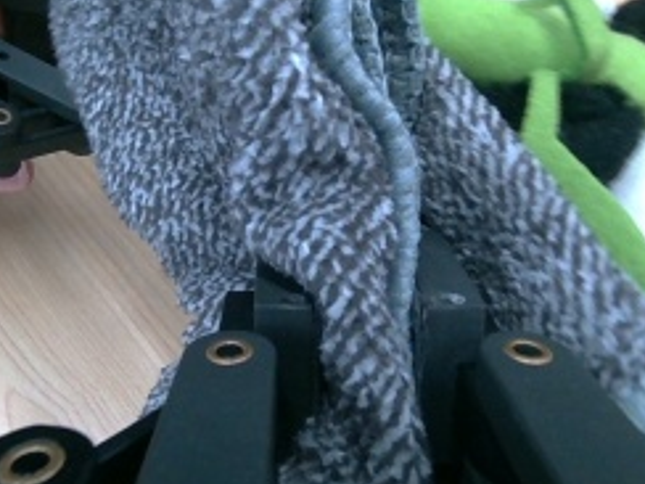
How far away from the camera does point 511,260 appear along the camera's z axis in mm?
89

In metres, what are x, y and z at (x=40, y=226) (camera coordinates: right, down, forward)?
(-0.126, -0.007, 0.250)

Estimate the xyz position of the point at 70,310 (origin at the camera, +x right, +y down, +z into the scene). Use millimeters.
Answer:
(-103, 28, 231)

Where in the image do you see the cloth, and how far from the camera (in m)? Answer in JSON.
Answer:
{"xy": [321, 175], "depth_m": 0.079}

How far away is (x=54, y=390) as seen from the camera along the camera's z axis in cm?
21.8

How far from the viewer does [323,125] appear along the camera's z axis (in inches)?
3.02

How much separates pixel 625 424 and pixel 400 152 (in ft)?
0.14

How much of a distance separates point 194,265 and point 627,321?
0.07 m

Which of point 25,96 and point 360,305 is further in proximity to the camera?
point 25,96

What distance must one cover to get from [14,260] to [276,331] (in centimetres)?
21.3

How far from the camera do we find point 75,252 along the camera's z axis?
0.792 feet

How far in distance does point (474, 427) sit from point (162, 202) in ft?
0.20

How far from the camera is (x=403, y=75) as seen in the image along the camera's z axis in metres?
0.09

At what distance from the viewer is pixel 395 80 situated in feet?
0.29

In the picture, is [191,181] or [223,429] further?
[191,181]

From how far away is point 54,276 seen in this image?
9.40 inches

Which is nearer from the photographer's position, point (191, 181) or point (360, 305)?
point (360, 305)

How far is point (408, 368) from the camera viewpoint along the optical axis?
0.245ft
